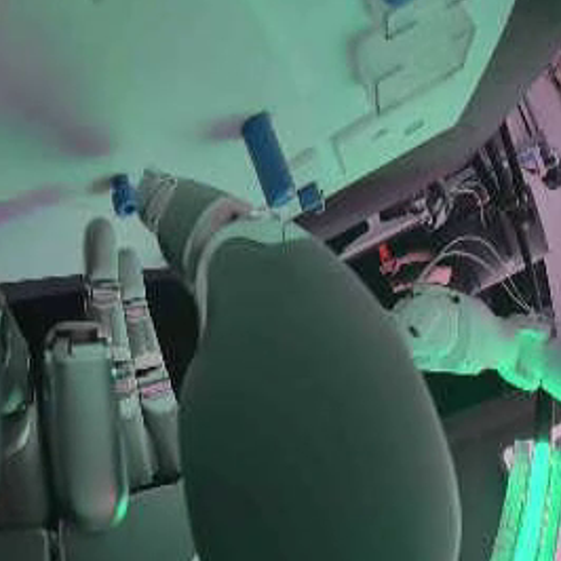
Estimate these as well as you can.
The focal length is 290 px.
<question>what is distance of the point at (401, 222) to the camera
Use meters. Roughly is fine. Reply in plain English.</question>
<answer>The point at (401, 222) sits 1.62 meters from the camera.</answer>
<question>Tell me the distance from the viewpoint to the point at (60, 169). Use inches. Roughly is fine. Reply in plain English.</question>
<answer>Measured from the camera, the point at (60, 169) is 4 inches away.</answer>
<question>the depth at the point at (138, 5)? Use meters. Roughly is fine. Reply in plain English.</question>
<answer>The distance between the lens and the point at (138, 5) is 0.07 meters.</answer>
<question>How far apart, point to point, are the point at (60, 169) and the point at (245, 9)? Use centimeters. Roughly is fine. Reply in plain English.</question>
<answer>A straight line from the point at (60, 169) to the point at (245, 9) would be 10 centimeters long.</answer>
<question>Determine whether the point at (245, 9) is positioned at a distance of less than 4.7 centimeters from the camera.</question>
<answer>No</answer>
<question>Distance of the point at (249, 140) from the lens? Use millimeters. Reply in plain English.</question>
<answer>From the viewpoint of this photo, the point at (249, 140) is 137 millimeters away.</answer>
